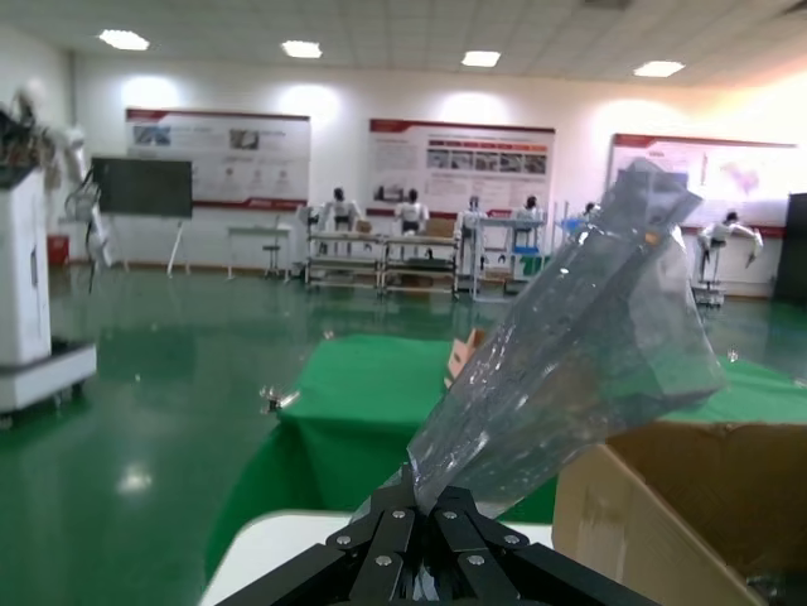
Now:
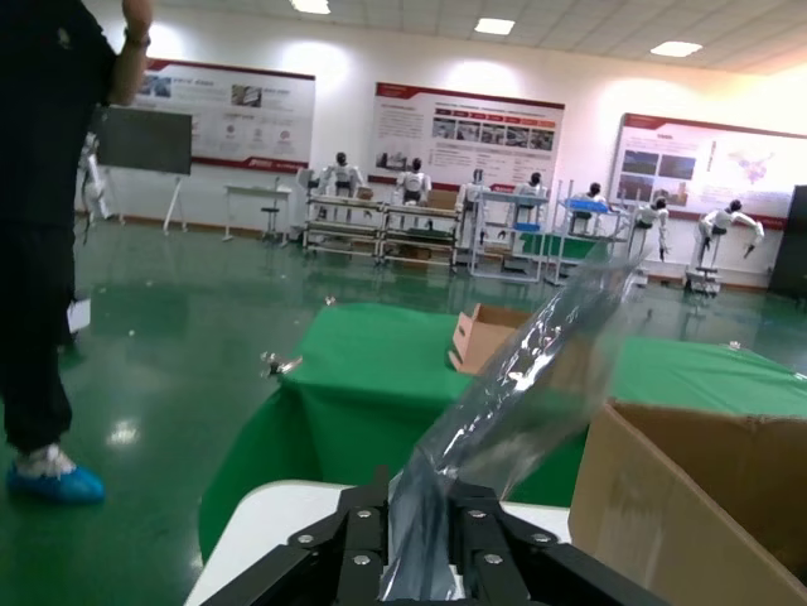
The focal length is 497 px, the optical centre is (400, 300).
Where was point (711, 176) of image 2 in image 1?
[705, 189]
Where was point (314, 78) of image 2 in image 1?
[309, 119]
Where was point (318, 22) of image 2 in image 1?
[310, 65]
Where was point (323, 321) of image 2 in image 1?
[320, 354]
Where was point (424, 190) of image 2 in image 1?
[422, 219]
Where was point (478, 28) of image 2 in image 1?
[465, 61]
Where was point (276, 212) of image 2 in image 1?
[278, 250]
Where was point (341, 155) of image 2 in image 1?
[338, 191]
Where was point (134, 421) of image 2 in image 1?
[141, 466]
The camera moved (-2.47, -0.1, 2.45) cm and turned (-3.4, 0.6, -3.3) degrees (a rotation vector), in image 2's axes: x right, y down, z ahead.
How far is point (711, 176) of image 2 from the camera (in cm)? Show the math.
Same point in image 1: (705, 189)
Lens distortion: small
Corrected for the turn = (705, 189) rotated by (3.4, -0.6, 3.3) degrees = (709, 176)
Disparity in x = 709 - 711 = -2 px, too small to triangulate
Depth: about 849.4 cm
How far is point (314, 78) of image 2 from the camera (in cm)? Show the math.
Same point in image 1: (309, 119)
Lens distortion: small
Corrected for the turn = (309, 119) rotated by (3.4, -0.6, 3.3) degrees = (313, 79)
Disparity in x = 313 - 314 = -1 px, too small to triangulate
Depth: about 847.3 cm
